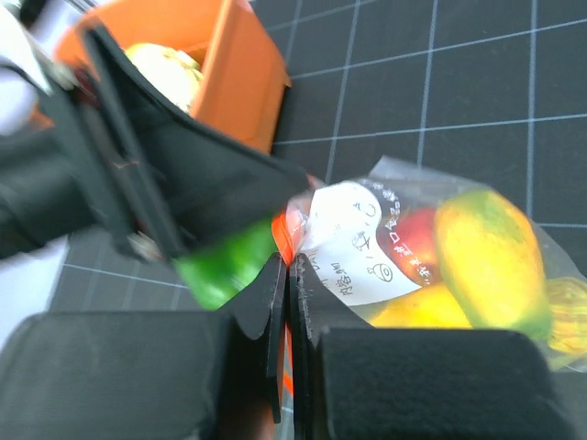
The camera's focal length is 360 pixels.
Give the range difference of the point at (x=139, y=27) relative to the point at (x=421, y=77). Measure in cm.
Approximately 11.9 centimeters.

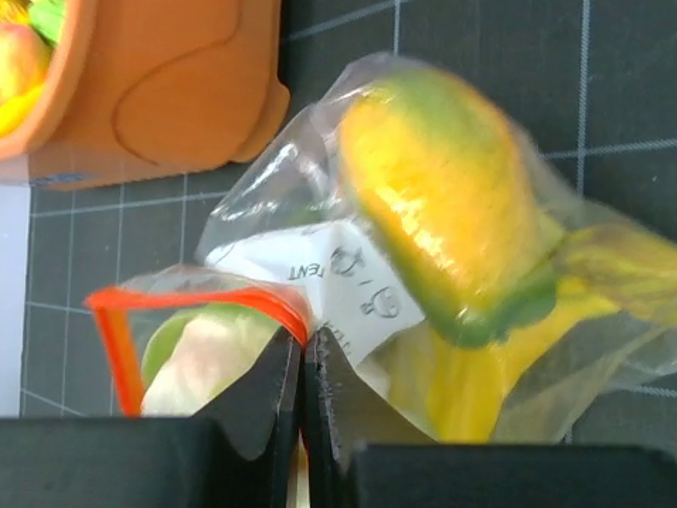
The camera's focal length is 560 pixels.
Give the range difference of the point at (x=75, y=210) relative to the point at (x=320, y=353). Measure in cm.
Approximately 47.5 centimeters.

